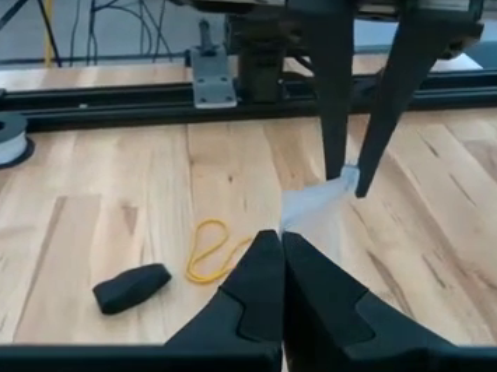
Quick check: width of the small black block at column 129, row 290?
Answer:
Approx. 3 cm.
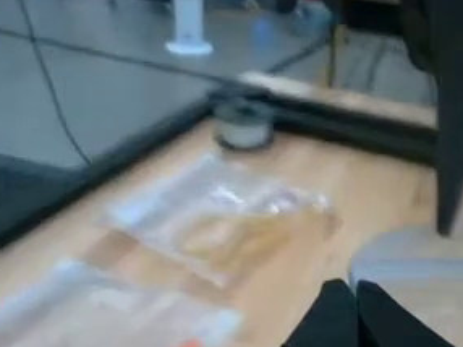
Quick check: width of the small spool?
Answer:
Approx. 6 cm.
